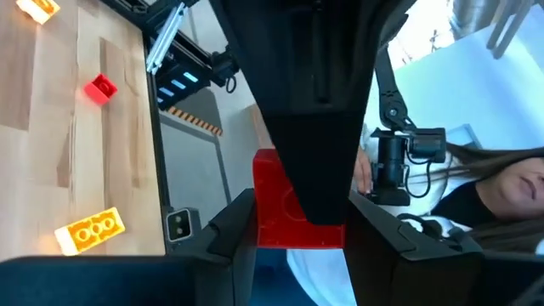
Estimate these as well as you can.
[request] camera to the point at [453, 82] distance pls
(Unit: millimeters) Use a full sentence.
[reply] The estimated depth of the point at [453, 82] from the camera is 3250 mm.
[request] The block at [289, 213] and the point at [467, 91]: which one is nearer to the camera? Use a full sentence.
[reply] From the camera's viewpoint, the closer of the block at [289, 213] and the point at [467, 91] is the block at [289, 213].
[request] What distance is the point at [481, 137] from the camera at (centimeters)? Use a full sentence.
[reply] The point at [481, 137] has a depth from the camera of 304.8 cm.
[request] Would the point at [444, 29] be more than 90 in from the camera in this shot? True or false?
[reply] True
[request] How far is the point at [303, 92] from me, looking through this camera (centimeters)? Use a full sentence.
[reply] From the lens, the point at [303, 92] is about 7.0 cm away.
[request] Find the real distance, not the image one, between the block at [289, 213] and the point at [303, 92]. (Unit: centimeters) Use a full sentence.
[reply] Taking depth into account, the block at [289, 213] and the point at [303, 92] are 4.5 cm apart.
